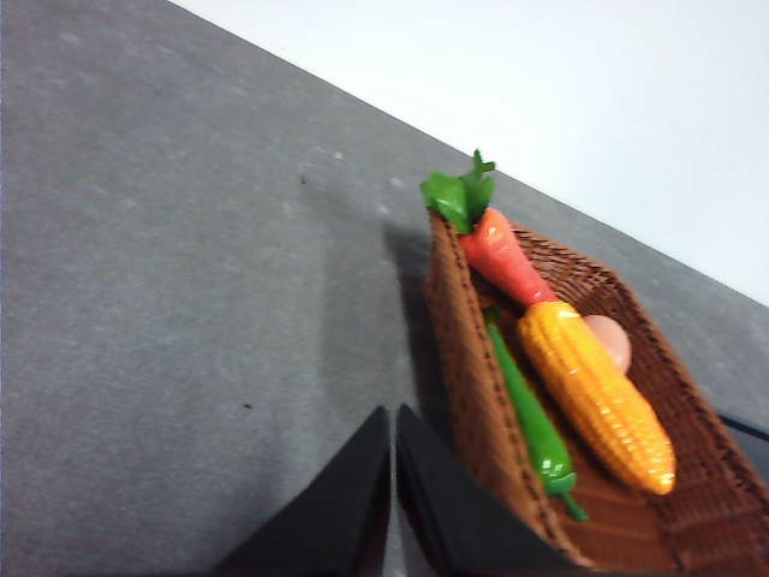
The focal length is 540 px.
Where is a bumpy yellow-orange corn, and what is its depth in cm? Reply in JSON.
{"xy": [598, 399], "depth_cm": 33.1}
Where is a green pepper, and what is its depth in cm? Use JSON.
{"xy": [548, 453], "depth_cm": 28.0}
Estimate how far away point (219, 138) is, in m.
0.449
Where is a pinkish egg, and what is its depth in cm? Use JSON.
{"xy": [604, 327], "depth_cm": 40.9}
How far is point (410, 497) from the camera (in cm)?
10.0
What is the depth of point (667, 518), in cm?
33.5
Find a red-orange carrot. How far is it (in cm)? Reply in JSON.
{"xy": [495, 255], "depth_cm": 39.0}
